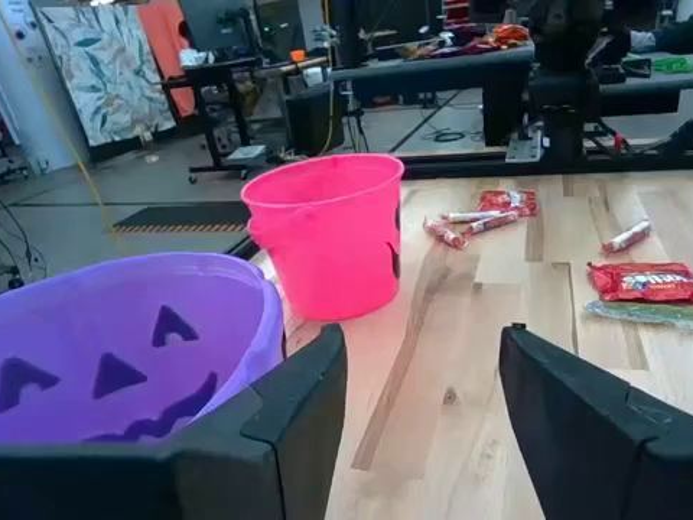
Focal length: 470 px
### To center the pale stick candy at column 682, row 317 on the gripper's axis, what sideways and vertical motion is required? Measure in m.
Right: 0.218 m, down: 0.104 m

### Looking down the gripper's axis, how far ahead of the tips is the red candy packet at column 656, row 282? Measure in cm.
26.6 cm

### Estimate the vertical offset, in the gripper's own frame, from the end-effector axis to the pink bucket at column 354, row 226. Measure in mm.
Down: 42 mm

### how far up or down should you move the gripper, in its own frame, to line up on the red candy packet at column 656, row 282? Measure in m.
Down: 0.092 m

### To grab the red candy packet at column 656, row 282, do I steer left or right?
Right

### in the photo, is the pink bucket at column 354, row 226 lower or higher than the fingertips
Higher

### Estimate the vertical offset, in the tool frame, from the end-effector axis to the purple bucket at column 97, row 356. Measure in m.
Down: 0.078 m

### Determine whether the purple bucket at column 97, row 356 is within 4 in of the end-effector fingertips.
No

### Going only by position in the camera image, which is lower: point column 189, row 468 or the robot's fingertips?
Point column 189, row 468

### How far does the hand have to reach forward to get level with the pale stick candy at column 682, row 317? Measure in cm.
22.4 cm

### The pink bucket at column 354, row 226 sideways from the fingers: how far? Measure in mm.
Left: 33 mm

